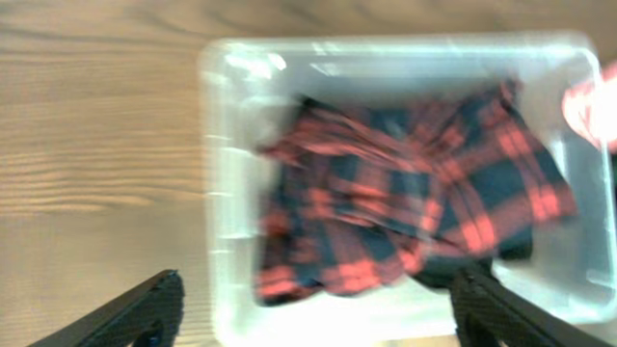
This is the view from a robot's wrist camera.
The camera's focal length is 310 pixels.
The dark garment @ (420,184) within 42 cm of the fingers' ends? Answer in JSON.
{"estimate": true}

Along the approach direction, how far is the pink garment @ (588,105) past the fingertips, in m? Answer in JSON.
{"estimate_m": 0.244}

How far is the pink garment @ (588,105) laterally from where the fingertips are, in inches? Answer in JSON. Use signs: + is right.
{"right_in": 11.1}

